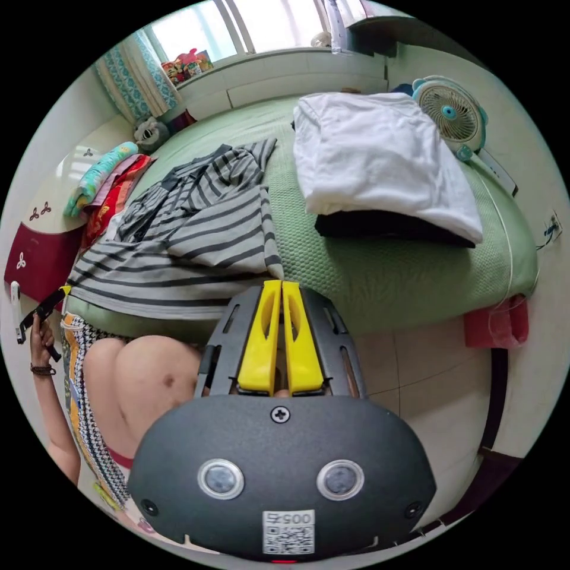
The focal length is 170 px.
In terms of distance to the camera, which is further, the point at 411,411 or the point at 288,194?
the point at 411,411

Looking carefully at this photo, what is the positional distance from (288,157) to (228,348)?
0.376m

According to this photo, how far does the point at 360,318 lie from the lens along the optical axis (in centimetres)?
19.5

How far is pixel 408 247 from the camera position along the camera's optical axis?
17.6 cm

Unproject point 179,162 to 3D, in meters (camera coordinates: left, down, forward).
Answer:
(0.384, -0.454, 0.415)

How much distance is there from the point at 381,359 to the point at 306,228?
513 mm

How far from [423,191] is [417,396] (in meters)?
0.655

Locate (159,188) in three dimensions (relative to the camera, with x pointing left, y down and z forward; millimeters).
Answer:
(381, -301, 353)

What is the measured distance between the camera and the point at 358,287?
0.185 m

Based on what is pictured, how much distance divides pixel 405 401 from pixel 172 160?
1.300 m

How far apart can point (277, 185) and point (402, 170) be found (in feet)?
0.694

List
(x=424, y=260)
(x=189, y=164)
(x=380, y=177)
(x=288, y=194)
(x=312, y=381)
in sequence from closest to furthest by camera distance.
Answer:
1. (x=312, y=381)
2. (x=380, y=177)
3. (x=424, y=260)
4. (x=288, y=194)
5. (x=189, y=164)

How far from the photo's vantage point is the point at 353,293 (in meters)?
0.186

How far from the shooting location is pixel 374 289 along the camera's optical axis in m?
0.182

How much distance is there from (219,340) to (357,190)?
13.2cm

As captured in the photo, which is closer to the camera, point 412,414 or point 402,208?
point 402,208

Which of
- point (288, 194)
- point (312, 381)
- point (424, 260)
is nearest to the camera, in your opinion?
point (312, 381)

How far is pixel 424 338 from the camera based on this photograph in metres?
0.472

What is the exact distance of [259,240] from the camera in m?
0.201

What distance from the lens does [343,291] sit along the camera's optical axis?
188mm

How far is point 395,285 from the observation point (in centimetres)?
17.8

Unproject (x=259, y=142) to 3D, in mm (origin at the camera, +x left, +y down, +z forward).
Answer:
(68, -363, 315)
